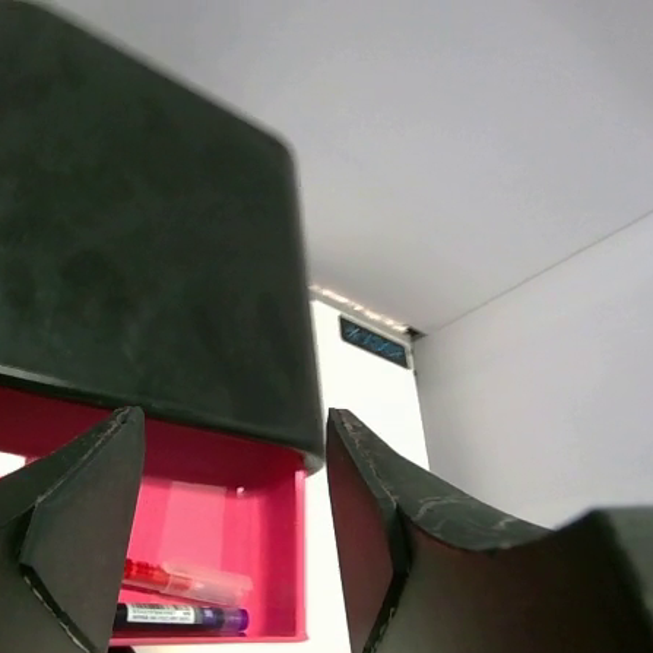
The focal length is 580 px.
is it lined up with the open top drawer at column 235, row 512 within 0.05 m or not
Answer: Nope
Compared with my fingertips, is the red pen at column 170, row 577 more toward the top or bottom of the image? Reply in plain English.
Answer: The red pen at column 170, row 577 is nearer the bottom of the image than the fingertips.
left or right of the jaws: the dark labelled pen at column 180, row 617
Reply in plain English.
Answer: To center on the dark labelled pen at column 180, row 617, the arm must translate left.
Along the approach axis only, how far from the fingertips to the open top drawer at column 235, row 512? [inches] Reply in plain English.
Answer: The forward distance from the fingertips along the gripper's pointing direction to the open top drawer at column 235, row 512 is 1.3 in.
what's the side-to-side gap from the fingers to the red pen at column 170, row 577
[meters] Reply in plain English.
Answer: The TCP must translate sideways to align with the red pen at column 170, row 577, by 0.028 m left.
